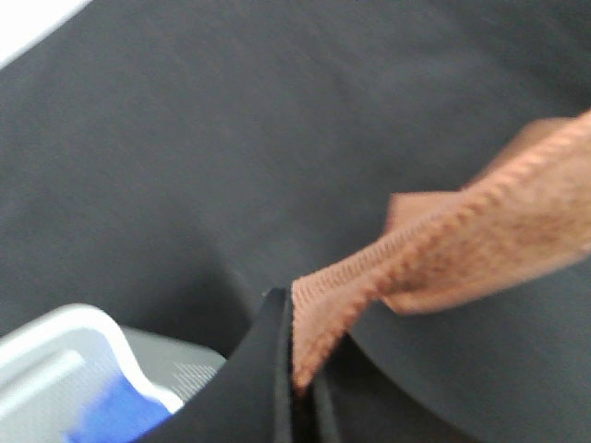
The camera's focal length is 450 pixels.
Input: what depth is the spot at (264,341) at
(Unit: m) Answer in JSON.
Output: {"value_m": 0.089}
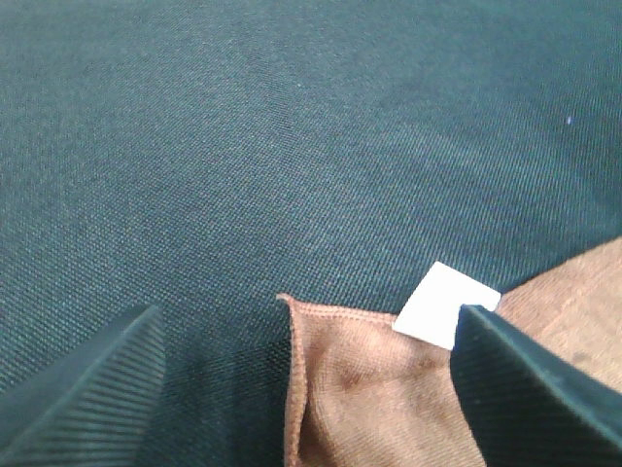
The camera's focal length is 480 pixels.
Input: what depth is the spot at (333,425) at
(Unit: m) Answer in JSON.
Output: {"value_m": 0.153}
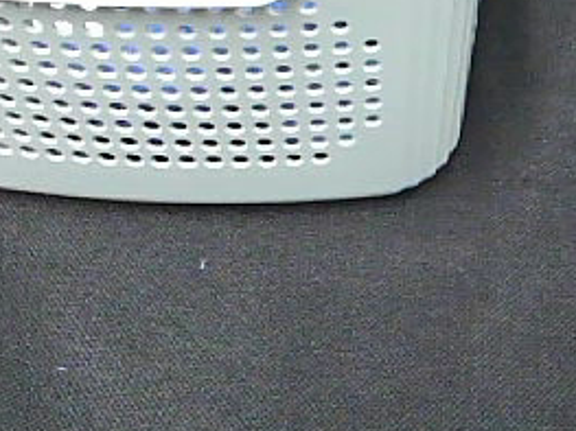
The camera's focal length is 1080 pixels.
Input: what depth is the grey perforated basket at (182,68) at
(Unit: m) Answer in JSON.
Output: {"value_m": 0.371}
